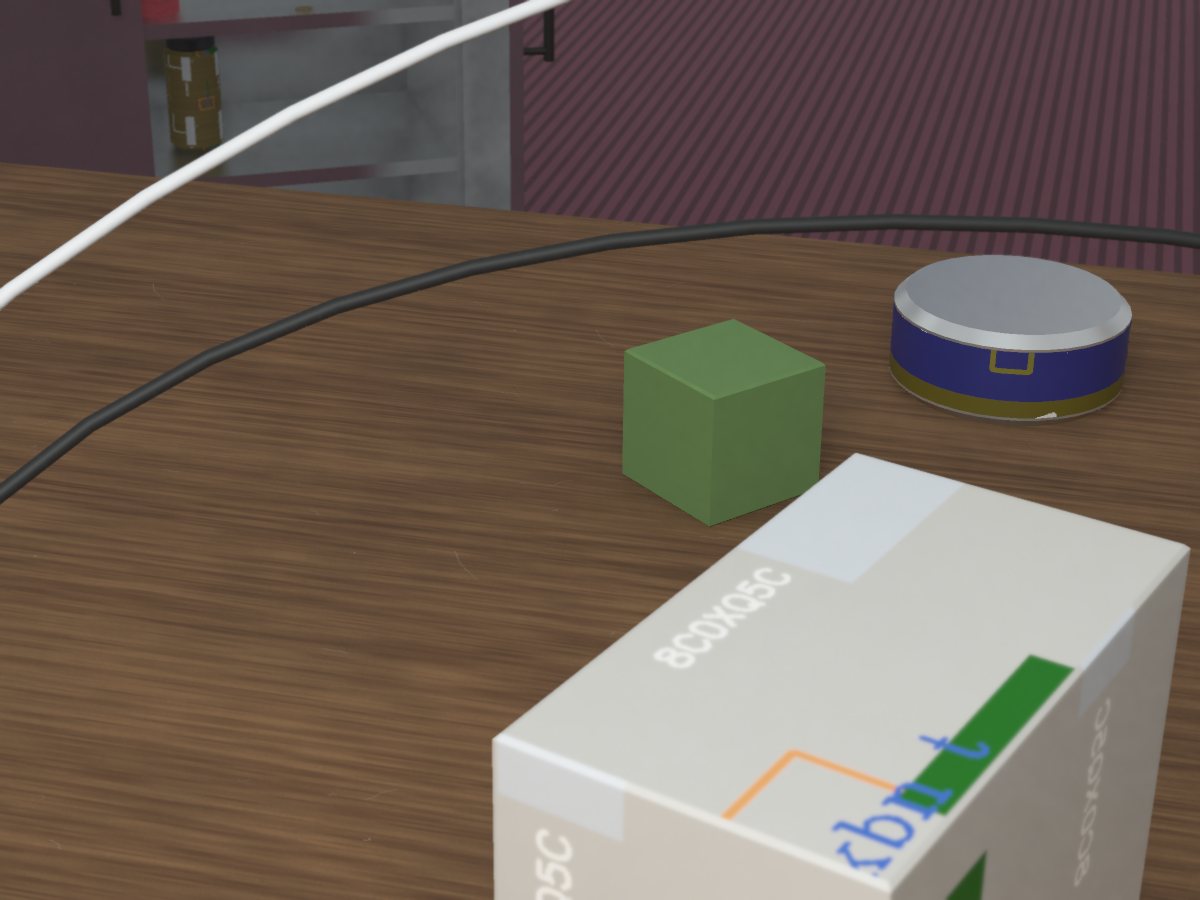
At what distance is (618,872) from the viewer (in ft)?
0.930

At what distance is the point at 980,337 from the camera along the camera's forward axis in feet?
2.492

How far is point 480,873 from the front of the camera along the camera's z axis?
53.8 cm

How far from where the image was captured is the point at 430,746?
1.928 ft

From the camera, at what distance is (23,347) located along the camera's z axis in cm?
82.6

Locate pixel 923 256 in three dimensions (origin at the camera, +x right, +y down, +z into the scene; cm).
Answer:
(13.6, -8.1, 92.2)

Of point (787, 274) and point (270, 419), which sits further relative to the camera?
point (787, 274)

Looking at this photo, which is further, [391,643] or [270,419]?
[270,419]

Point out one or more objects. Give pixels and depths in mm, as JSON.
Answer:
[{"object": "can", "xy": [1009, 340], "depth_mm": 757}]

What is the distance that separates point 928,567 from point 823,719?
1.82 inches

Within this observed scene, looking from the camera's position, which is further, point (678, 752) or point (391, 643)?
point (391, 643)

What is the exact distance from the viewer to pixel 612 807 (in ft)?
0.917

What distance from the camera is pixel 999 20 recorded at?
12.599 ft

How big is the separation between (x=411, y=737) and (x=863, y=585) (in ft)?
0.947

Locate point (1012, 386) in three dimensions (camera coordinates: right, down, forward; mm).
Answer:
(143, -22, 761)

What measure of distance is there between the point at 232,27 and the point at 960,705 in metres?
2.198

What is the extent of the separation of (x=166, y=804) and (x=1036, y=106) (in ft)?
9.826

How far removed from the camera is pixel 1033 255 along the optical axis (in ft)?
9.204
